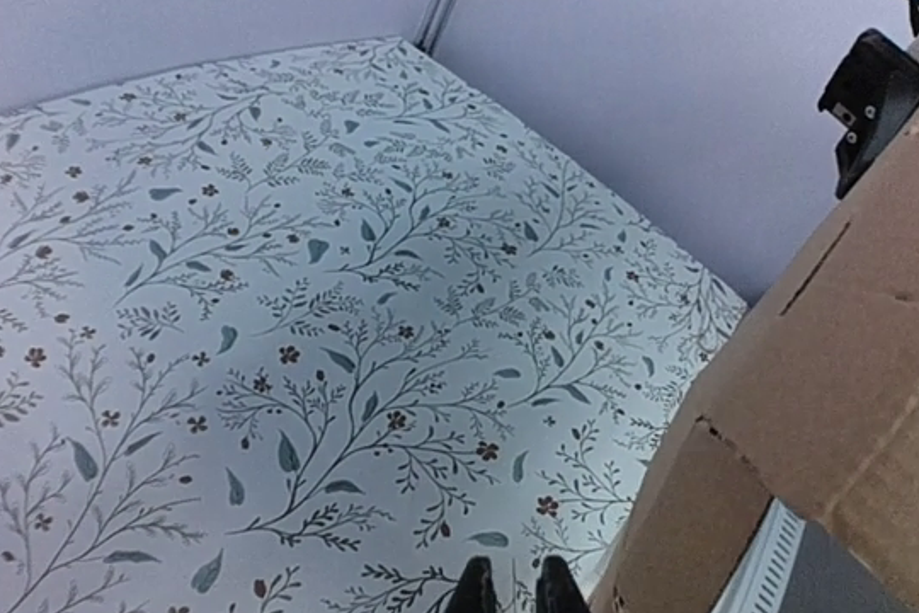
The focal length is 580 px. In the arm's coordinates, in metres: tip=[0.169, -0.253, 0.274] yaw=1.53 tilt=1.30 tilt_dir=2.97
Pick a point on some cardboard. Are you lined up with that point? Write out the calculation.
Cardboard: at (885, 394)
Spot straight below the gripper: (517, 582)
Offset right in the image ~ 0.039 m
Offset up in the image ~ 0.014 m
Image right, in the arm's axes = (cos(yaw), sin(yaw)) = (cos(1.53), sin(1.53)) = (0.041, 0.999)
Image up, in the arm's axes = (-sin(yaw), cos(yaw)) = (-0.999, 0.041)
Move = offset right * image right + offset up * image up = 0.039 * (0.041, 0.999) + 0.014 * (-0.999, 0.041) = (-0.012, 0.040) m
Goal = tip + move = (0.169, -0.253) + (-0.012, 0.040) = (0.157, -0.213) m
Distance to move = sqrt((-0.012)**2 + 0.040**2) = 0.042 m
Lined up (within 0.02 m)? 0.042 >= 0.02, so no
